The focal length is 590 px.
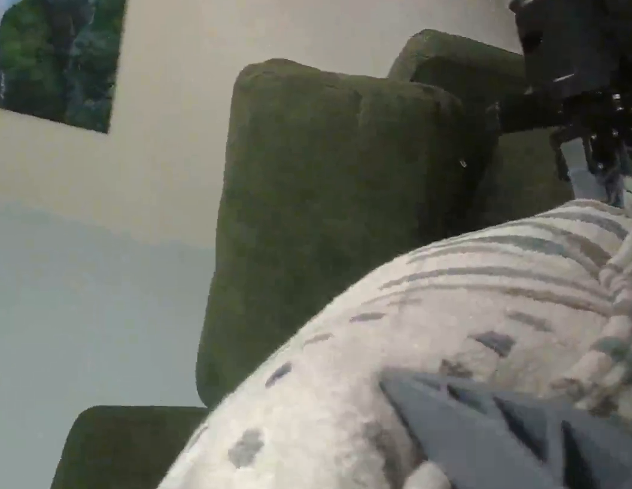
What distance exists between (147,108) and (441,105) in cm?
124.3

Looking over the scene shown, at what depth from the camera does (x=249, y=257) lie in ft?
2.248

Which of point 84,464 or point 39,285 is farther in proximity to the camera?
point 39,285

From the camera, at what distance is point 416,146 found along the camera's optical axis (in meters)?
0.560

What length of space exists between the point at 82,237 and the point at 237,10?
85.0 centimetres

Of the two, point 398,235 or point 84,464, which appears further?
point 84,464

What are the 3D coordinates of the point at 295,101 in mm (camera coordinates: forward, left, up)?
(617, 16, 150)

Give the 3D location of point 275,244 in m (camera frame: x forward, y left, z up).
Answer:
(0.658, 0.040, -0.001)

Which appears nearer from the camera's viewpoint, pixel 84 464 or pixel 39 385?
pixel 84 464

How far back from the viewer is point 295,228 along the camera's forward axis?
63.6 centimetres

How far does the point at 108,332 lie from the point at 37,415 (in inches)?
12.71

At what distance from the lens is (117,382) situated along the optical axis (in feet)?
4.553

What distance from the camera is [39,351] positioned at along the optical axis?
53.50 inches

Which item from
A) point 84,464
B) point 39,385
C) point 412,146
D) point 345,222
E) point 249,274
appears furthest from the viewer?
point 39,385

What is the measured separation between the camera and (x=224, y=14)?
147.9 centimetres

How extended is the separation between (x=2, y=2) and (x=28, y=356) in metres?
0.968

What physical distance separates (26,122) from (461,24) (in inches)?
49.26

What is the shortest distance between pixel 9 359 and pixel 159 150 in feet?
2.466

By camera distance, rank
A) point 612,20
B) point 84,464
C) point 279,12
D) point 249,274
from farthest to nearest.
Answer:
point 279,12
point 84,464
point 249,274
point 612,20

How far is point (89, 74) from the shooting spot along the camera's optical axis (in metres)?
1.543

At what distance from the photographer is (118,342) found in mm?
1489

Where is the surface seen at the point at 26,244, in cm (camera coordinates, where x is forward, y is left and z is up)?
(163.3, 85.9, -0.8)

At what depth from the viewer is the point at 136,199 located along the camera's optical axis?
5.900ft
